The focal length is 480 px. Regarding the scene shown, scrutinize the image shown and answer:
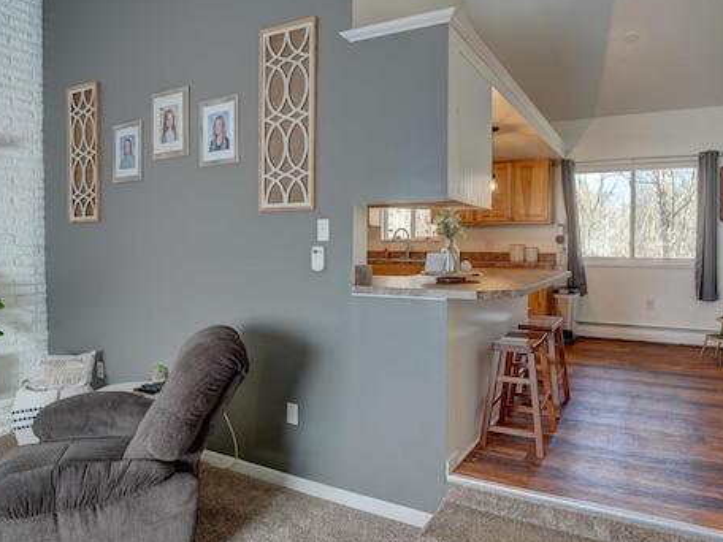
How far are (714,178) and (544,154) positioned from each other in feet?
5.81

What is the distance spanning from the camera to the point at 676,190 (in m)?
5.02

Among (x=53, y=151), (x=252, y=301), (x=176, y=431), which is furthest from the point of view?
(x=53, y=151)

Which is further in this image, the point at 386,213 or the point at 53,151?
the point at 386,213

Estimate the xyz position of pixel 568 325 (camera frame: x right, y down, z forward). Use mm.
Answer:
(2354, 619, 5191)

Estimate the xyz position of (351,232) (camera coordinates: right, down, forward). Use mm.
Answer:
(-45, -210, 2556)

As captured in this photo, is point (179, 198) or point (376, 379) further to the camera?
point (179, 198)

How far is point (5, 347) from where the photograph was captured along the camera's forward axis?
13.7 feet

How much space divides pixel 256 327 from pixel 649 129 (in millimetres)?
4808

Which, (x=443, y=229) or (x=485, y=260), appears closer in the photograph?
(x=443, y=229)

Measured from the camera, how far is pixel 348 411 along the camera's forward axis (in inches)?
103

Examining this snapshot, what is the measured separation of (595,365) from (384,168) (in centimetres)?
313

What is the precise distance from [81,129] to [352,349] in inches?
117

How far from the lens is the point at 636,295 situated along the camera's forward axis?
17.1ft

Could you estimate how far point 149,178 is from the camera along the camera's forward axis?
3.50 meters

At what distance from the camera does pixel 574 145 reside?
5433 mm

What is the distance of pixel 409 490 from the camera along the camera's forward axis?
7.98ft

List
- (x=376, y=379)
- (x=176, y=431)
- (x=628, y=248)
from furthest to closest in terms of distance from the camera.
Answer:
(x=628, y=248) → (x=376, y=379) → (x=176, y=431)

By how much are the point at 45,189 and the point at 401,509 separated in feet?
12.8

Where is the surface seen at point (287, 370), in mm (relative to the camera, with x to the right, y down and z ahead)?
(-408, 564, 2810)

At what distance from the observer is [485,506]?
7.34 feet

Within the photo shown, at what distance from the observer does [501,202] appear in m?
5.60

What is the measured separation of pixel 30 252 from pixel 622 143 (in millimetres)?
5968
